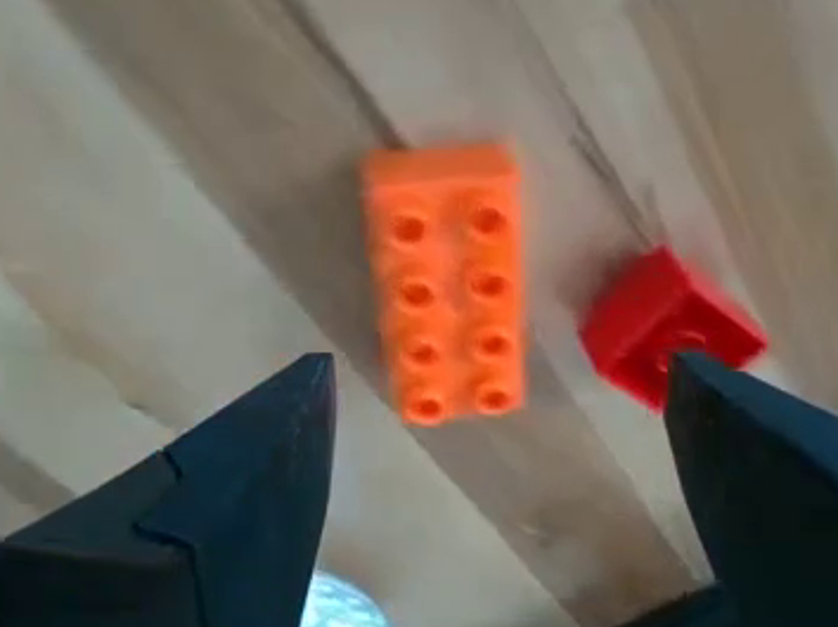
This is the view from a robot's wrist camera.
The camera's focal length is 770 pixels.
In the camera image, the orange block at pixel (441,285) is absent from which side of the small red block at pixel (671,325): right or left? right
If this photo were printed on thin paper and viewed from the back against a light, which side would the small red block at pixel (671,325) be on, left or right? left
